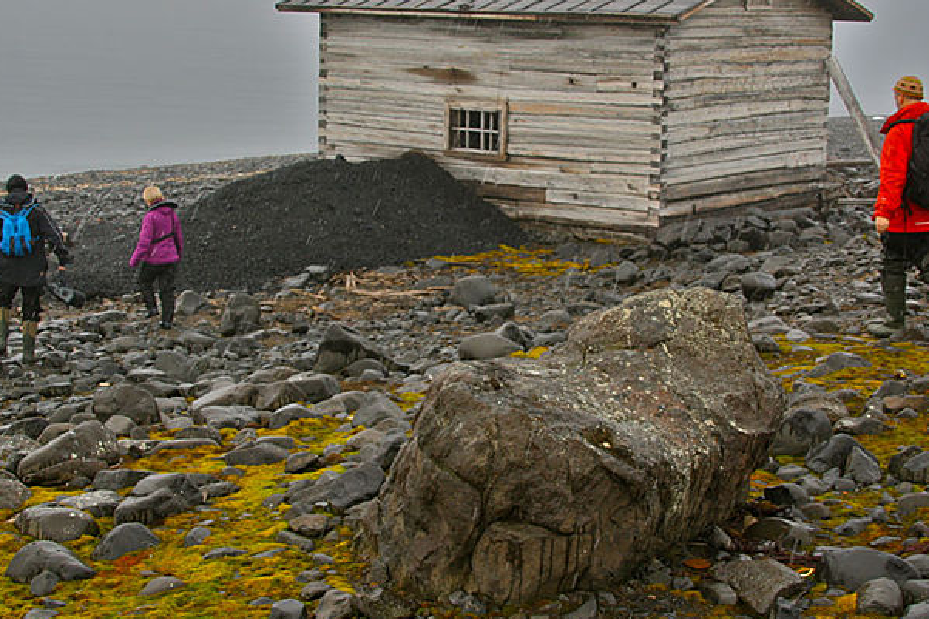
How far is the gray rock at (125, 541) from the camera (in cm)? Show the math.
Edge pixels: (91, 557), (156, 536)
Actual span ~ 36.5 cm
Span in pixels = sqrt((156 - 91)**2 + (557 - 536)**2) = 68 px
Focal length ~ 1200 px
Distance = focal length * actual span / span in pixels = 1200 * 36.5 / 68 = 644.1 cm
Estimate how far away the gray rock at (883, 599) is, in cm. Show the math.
Edge pixels: (856, 597), (904, 597)
Actual span ~ 20.7 cm
Span in pixels = 904 - 856 = 48 px
Distance = focal length * actual span / span in pixels = 1200 * 20.7 / 48 = 517.5 cm
